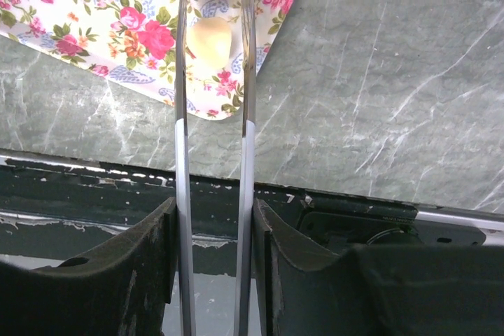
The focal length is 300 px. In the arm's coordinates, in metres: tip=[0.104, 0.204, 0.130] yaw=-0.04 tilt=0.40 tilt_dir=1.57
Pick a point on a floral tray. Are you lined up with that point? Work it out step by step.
Floral tray: pixel (110, 36)
Spot straight below the gripper: (225, 122)
Gap right in the picture ≈ -0.083 m
Gap up in the picture ≈ 0.069 m
Picture right, in the arm's axes = (cos(yaw), sin(yaw)) = (cos(-0.04), sin(-0.04)) = (0.999, -0.040)
Picture up, in the arm's axes = (-sin(yaw), cos(yaw)) = (0.040, 0.999)
Move = gap right × picture right + gap up × picture up = -0.083 × (0.999, -0.040) + 0.069 × (0.040, 0.999) = (-0.080, 0.072) m
Target = tip + move = (0.104, 0.204) + (-0.080, 0.072) = (0.024, 0.276) m
Distance to move = √((-0.080)² + 0.072²) = 0.108 m
Lined up (within 0.02 m)? 0.108 ≥ 0.02, so no
